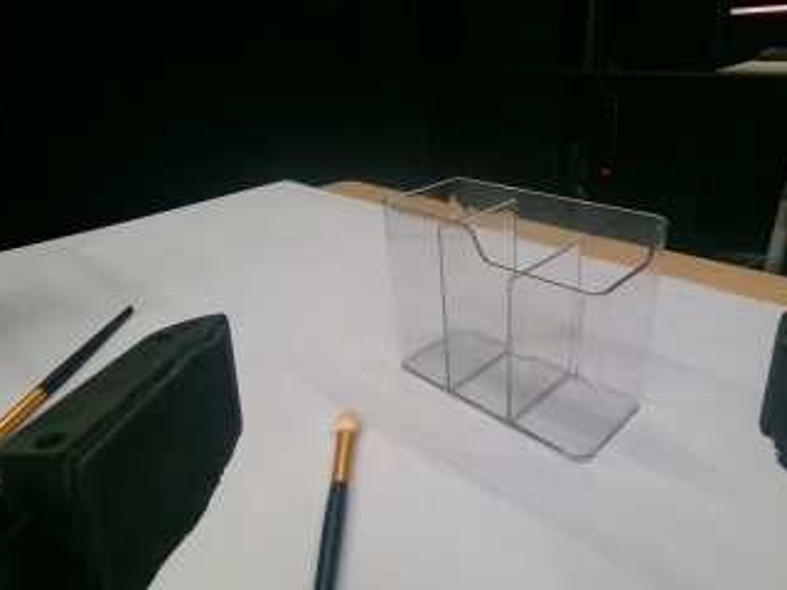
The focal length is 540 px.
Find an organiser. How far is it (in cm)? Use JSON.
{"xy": [525, 320], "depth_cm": 23.3}
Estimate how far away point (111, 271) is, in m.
0.47
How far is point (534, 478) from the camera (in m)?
0.24
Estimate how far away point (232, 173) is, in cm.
107.7
